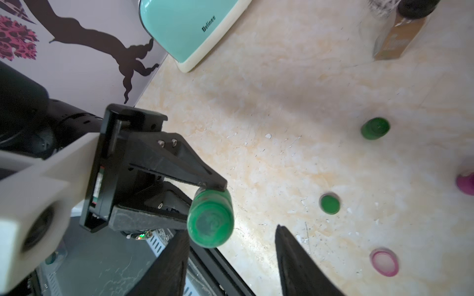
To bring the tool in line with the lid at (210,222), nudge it left.
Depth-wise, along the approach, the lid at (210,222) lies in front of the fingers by 0.019 m.
